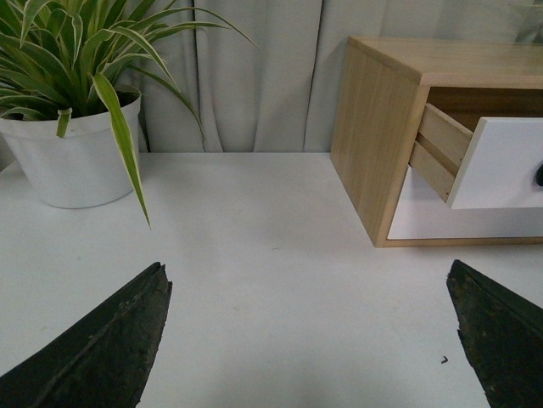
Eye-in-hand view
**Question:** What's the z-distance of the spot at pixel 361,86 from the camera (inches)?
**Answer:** 18.2 inches

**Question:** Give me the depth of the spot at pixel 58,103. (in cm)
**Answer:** 39.0 centimeters

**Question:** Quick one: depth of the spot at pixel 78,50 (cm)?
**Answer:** 32.9 centimeters

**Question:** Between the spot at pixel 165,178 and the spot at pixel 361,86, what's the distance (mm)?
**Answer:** 335 millimeters

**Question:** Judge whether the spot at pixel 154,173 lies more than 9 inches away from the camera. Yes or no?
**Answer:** yes

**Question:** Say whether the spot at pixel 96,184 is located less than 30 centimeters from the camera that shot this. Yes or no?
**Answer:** no

